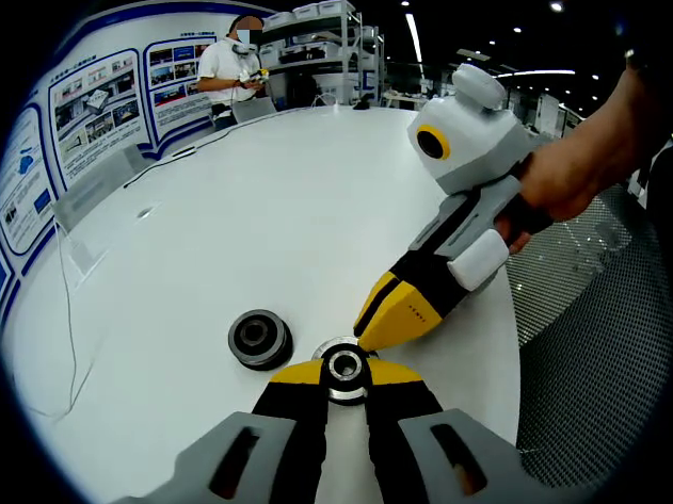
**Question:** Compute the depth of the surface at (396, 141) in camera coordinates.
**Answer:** About 53.4 cm

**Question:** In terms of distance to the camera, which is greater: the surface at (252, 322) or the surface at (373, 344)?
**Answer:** The surface at (252, 322)

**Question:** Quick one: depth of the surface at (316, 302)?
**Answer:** About 17.9 cm

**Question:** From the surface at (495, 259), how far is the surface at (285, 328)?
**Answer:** About 13.5 cm

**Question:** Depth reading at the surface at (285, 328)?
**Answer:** About 14.6 cm

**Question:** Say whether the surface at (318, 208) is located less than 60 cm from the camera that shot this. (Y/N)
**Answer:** Y

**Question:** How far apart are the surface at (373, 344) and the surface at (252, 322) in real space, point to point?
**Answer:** About 8.2 cm

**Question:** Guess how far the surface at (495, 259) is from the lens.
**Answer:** About 9.1 cm

